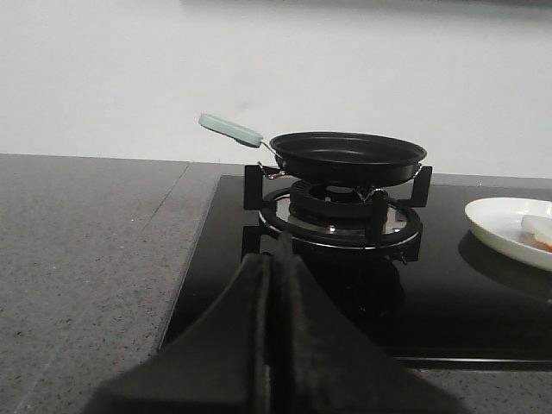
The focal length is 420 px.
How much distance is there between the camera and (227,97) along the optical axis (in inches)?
28.16

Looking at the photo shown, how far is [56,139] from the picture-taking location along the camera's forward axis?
0.726 meters

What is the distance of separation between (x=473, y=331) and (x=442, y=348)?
0.035m

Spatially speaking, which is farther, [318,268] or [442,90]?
[442,90]

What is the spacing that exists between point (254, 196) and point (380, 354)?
0.388m

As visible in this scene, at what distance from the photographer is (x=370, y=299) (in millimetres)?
322

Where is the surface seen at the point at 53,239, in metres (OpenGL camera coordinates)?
(-0.213, -0.049, -0.407)

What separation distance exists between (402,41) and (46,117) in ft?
1.984

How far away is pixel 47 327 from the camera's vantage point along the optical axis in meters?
0.277

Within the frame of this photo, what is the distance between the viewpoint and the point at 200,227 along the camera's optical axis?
0.454 metres

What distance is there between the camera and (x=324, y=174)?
39.8 centimetres

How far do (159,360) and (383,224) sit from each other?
0.384m

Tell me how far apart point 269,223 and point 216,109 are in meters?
0.339

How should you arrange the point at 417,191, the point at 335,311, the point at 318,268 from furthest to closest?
1. the point at 417,191
2. the point at 318,268
3. the point at 335,311

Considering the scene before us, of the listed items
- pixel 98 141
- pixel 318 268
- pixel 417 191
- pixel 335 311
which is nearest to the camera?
pixel 335 311

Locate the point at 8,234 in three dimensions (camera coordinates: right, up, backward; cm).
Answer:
(-26.0, -4.5, -41.3)

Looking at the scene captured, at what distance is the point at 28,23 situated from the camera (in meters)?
0.669

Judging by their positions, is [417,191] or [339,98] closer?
[417,191]

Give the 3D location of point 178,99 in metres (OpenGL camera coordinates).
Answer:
(-0.166, 0.148, -0.713)

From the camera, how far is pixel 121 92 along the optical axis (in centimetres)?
70.6

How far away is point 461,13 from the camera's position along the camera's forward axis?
68.7cm

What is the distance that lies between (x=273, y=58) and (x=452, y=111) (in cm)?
32.1

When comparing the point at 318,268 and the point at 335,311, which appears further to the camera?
the point at 318,268
